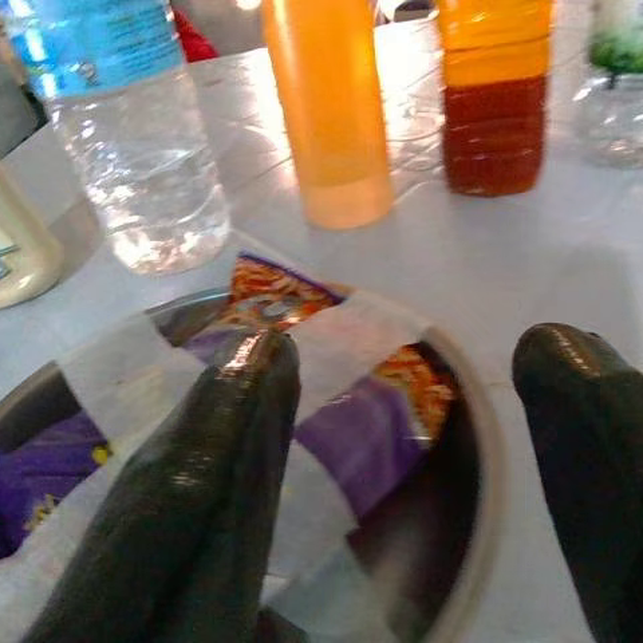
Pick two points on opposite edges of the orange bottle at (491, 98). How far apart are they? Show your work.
Physical span ~ 4.9 cm
Endpoints: (444, 98), (544, 98)
Apparent span = 544 - 444 = 100 px
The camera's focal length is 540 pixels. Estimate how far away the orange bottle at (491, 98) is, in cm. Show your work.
Depth = focal length * physical span / apparent span = 540 * 4.9 / 100 = 26.5 cm
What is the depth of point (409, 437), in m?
0.148
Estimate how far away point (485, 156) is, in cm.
29.0
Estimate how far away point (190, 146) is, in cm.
24.6
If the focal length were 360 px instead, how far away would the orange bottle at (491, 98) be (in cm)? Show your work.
Depth = focal length * physical span / apparent span = 360 * 4.9 / 100 = 17.6 cm
